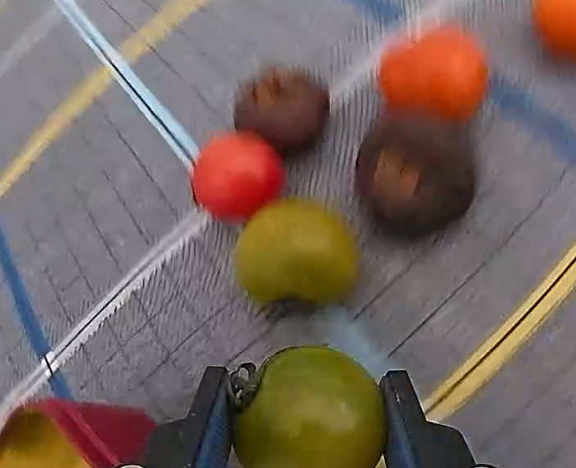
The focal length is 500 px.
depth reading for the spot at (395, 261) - 15.5cm
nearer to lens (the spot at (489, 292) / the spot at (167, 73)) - the spot at (489, 292)
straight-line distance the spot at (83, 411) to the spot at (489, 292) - 12.2cm
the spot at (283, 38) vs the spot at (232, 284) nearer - the spot at (232, 284)
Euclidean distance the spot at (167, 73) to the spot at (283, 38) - 5.6cm
